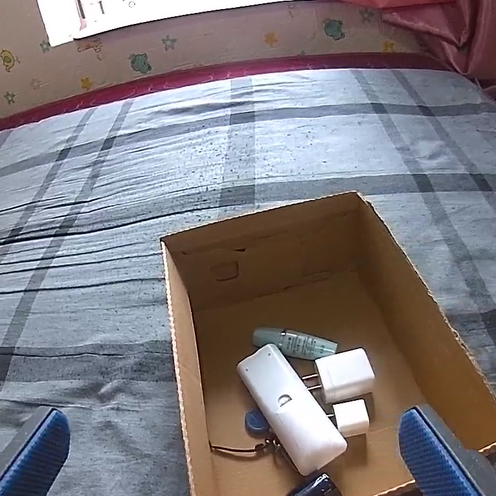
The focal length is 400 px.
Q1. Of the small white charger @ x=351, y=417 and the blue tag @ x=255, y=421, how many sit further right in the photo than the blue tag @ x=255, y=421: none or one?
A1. One.

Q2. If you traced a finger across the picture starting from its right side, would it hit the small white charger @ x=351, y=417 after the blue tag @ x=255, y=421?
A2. No.

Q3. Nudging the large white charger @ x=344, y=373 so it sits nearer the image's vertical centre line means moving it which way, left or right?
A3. Left.

